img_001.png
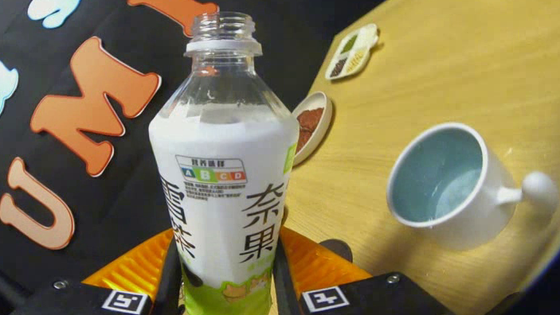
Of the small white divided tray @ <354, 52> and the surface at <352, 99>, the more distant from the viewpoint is the small white divided tray @ <354, 52>.
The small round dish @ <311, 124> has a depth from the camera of 537 millimeters.
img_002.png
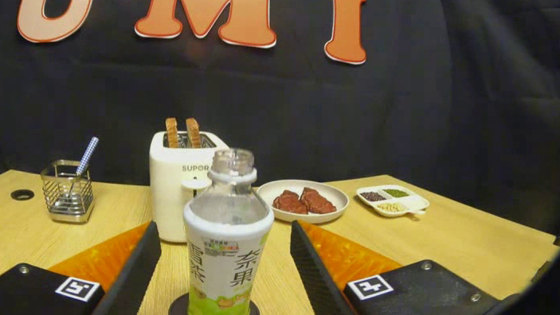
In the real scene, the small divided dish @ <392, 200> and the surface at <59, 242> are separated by 608 millimeters, point to point.
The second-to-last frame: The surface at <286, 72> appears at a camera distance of 724 millimeters.
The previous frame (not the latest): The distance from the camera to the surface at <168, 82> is 609 millimeters.
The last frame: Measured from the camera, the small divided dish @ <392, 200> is 534 millimeters away.
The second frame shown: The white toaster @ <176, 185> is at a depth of 306 millimeters.
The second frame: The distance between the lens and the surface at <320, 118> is 690 millimeters.
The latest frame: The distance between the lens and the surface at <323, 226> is 442 millimeters.
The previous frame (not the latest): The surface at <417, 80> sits 347 millimeters from the camera.
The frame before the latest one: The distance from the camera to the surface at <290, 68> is 728 millimeters.
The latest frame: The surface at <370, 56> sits 717 millimeters from the camera.
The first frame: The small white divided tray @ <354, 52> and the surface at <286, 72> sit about 227 millimeters from each other.
